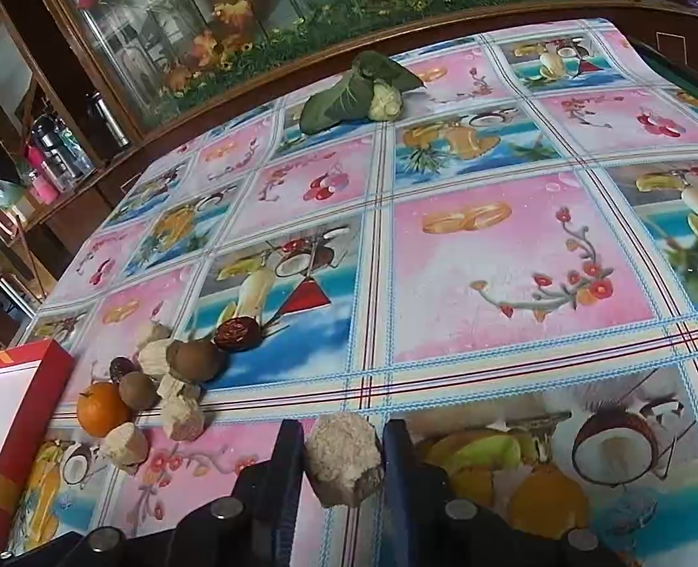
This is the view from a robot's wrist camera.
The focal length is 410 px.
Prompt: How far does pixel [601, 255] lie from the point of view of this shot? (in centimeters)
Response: It's about 17.5 centimeters away.

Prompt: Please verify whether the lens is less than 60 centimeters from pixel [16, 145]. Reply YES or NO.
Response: NO

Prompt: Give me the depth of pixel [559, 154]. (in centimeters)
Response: The depth is 25.0 centimeters.

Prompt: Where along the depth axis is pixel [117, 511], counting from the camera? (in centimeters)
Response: Approximately 16.3 centimeters.

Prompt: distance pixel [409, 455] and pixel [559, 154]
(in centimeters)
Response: It comes to 24.7 centimeters.

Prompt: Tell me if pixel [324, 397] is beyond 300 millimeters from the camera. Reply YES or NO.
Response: NO

